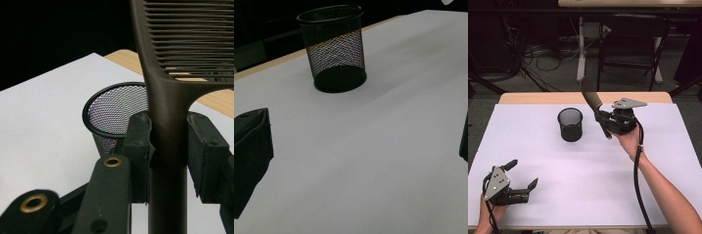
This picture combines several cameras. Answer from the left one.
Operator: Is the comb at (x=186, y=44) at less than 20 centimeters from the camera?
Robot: Yes.
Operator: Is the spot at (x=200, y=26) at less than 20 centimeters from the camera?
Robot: Yes.
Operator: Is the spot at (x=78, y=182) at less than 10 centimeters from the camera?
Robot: No.
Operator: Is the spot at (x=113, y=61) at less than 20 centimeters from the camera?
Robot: No.
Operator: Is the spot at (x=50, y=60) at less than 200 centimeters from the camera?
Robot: Yes.
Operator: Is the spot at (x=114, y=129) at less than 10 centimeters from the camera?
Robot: No.
